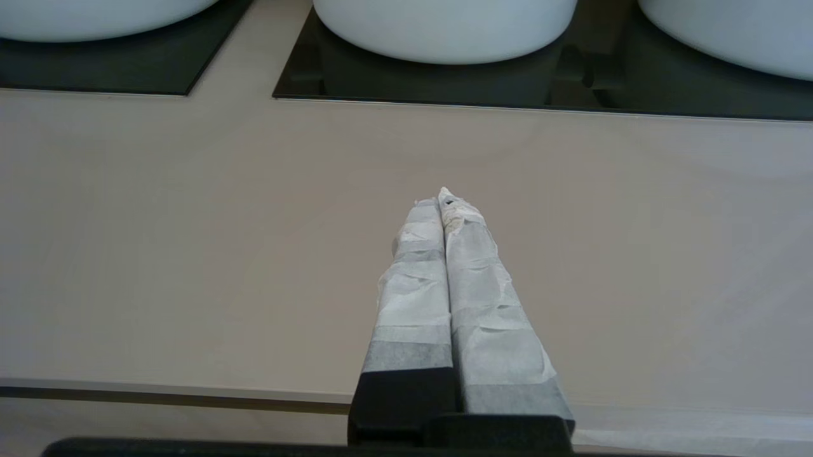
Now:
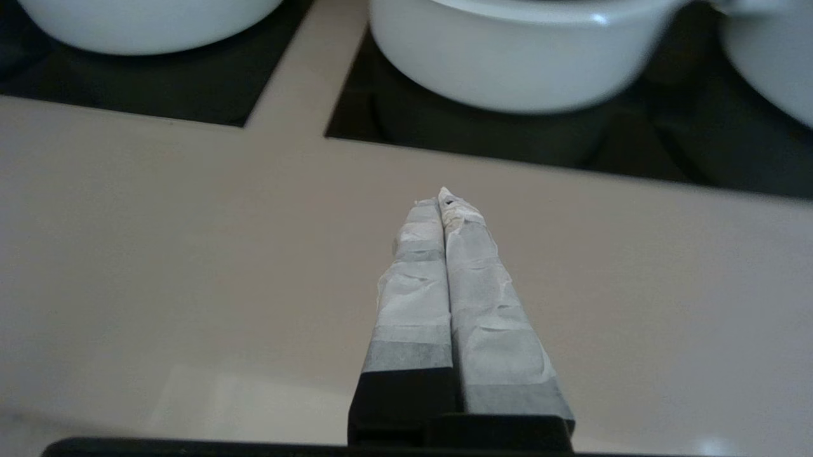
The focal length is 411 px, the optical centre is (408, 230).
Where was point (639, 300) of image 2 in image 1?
[601, 208]
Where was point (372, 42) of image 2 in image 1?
[316, 17]
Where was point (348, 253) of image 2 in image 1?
[303, 194]
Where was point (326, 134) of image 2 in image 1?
[275, 94]
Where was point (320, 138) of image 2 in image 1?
[270, 99]
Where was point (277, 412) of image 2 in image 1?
[232, 349]
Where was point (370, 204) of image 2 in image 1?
[324, 150]
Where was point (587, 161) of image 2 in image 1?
[533, 100]
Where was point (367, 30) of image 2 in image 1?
[312, 11]
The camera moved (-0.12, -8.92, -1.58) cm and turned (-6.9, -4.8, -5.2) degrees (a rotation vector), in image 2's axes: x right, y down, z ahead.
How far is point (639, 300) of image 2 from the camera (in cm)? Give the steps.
Same point in image 1: (601, 208)
Lens distortion: small
Without the rotation = (601, 208) rotated by (6.9, 4.8, 5.2) degrees = (651, 176)
Shift in y = 176 - 300 = -124 px
Pixels from centre = 176 - 230 = -54 px
Depth = (focal length * move down - pixels from centre * move ahead) / shift = (411 * (-8.92) - (-54) * (-1.58)) / (-124) = (-3666.12 - 85.32) / (-124) = -3751.44 / (-124) = 30.3 cm
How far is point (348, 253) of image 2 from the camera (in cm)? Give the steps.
Same point in image 1: (303, 194)
Lens distortion: small
Without the rotation = (303, 194) rotated by (6.9, 4.8, 5.2) degrees = (343, 137)
Shift in y = 137 - 253 = -116 px
Pixels from centre = 137 - 230 = -93 px
Depth = (focal length * move down - pixels from centre * move ahead) / shift = (411 * (-8.92) - (-93) * (-1.58)) / (-116) = (-3666.12 - 146.94) / (-116) = -3813.06 / (-116) = 32.9 cm
